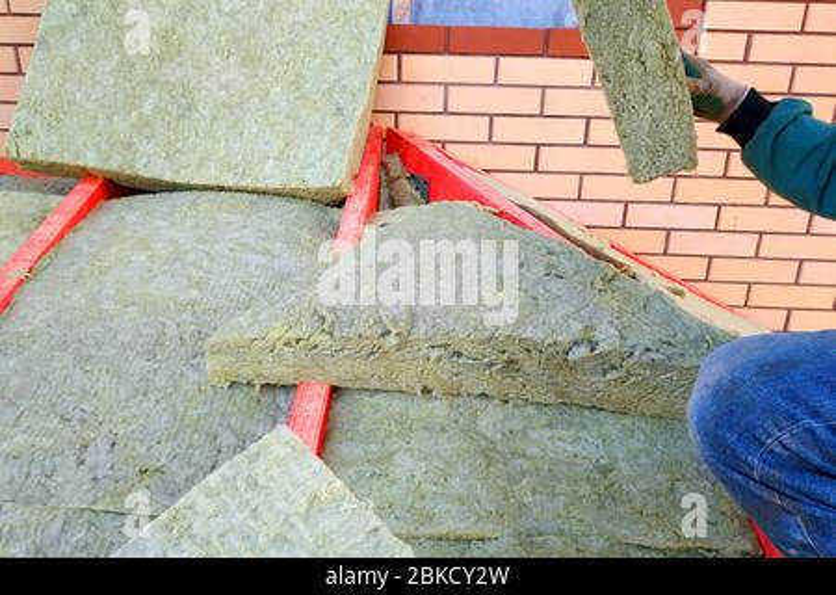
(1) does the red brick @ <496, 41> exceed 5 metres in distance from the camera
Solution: Nope
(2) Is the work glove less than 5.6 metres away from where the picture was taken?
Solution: Yep
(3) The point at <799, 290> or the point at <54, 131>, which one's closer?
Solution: The nearer to the camera, of the point at <54, 131> and the point at <799, 290>, is the point at <54, 131>.
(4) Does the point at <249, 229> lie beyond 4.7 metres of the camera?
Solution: Nope
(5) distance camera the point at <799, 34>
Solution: In this image, the depth of the point at <799, 34> is roughly 3.13 metres.
